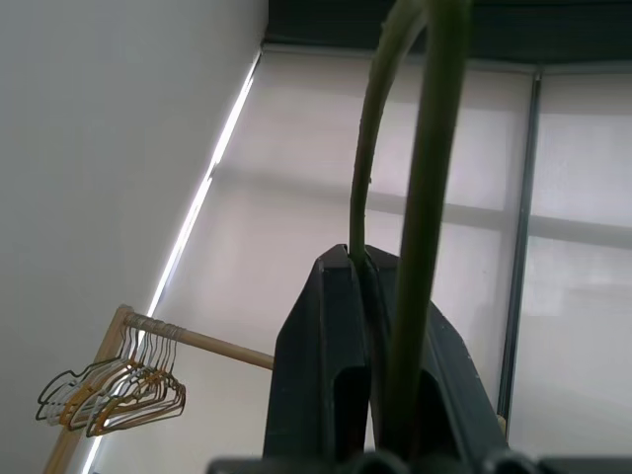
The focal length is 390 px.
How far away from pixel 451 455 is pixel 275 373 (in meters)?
0.030

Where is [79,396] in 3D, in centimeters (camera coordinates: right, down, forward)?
(-41.0, 27.7, 66.4)

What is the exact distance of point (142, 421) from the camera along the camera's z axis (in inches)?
30.30

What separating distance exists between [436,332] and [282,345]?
27 mm

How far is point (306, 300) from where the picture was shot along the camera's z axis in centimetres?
7.7

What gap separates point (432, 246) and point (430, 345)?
18 millimetres

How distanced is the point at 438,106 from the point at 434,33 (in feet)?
0.035

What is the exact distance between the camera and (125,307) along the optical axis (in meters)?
0.813

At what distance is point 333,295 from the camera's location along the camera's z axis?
0.072 metres

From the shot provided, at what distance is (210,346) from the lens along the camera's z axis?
2.627 ft

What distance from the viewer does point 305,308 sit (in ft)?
0.247

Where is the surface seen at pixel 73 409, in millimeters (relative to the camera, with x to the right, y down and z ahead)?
(-419, 299, 663)

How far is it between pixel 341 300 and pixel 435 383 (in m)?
0.021

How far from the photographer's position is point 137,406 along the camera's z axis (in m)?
0.773

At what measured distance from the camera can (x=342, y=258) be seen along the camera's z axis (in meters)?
0.084

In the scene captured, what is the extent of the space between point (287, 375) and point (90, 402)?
2.542ft

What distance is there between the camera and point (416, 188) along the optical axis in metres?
0.061

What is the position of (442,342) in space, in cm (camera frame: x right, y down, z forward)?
(2.2, 1.9, 6.8)
